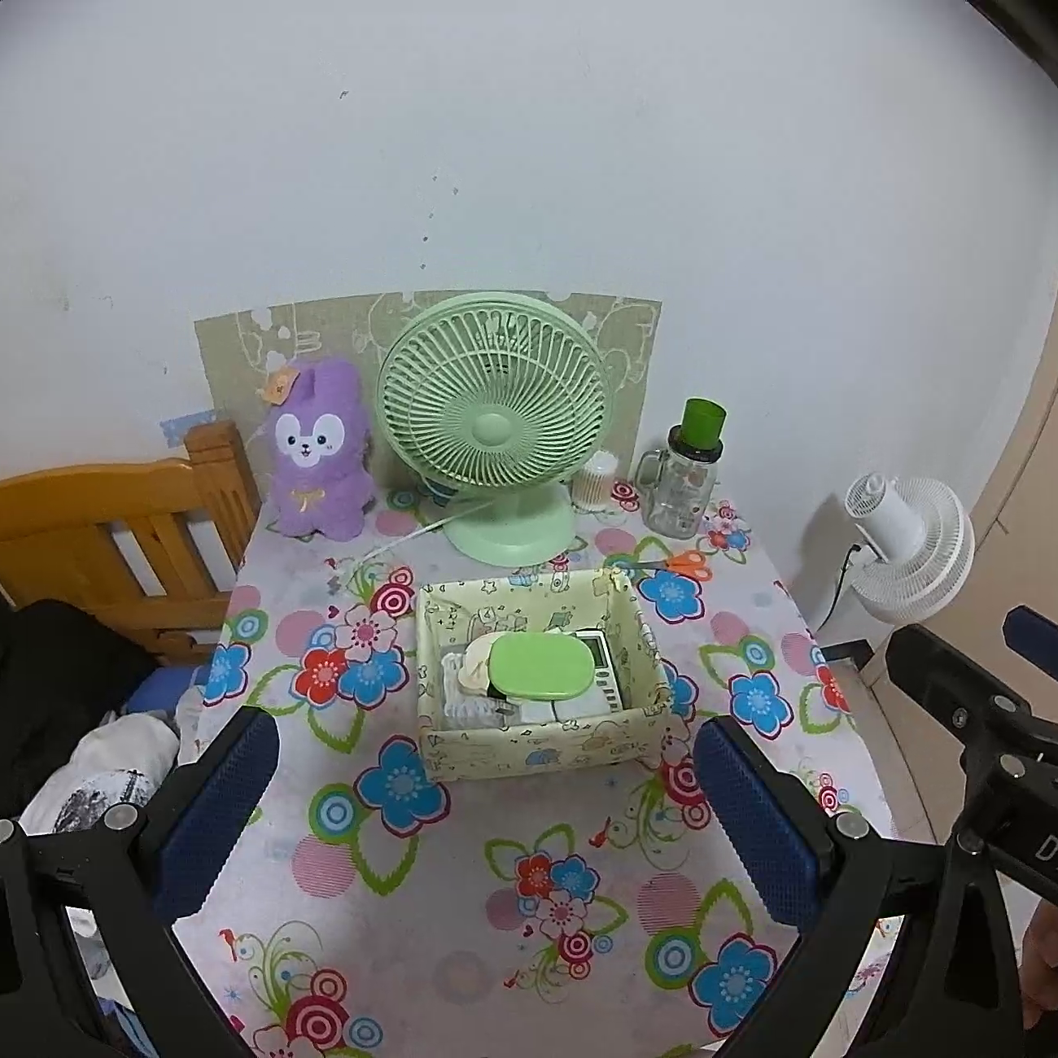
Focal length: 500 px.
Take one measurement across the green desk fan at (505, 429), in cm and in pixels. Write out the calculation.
True size: about 21.3 cm
Opposite edges: (377, 390), (590, 455)
Size in the image = sqrt((590 - 377)^2 + (455 - 390)^2) = 223 px
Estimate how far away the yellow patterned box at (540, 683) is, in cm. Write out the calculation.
True size: about 17.7 cm
Opposite edges: (527, 573), (551, 770)
Size in the image = sqrt((551 - 527)^2 + (770 - 573)^2) = 198 px
Distance from the camera = focal length * true size / size in the image = 500 * 17.7 / 198 = 44.7 cm
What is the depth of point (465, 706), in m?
0.445
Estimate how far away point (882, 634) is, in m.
1.218
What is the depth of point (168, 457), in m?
0.593
